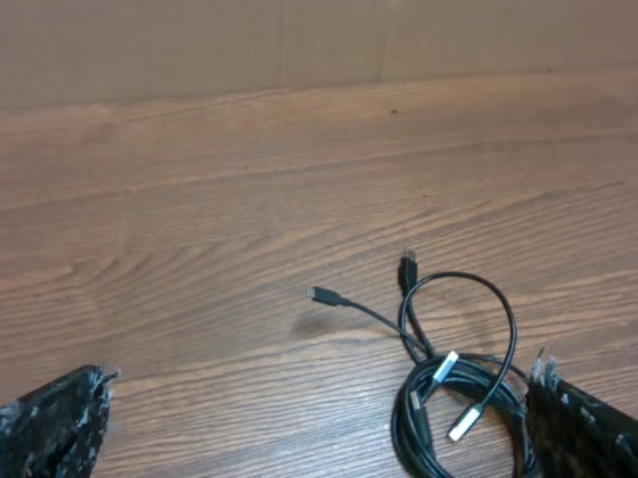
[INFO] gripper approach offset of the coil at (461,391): 18.9 centimeters.
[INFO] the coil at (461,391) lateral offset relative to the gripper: 11.3 centimeters to the right.
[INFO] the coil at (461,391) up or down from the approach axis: Down.
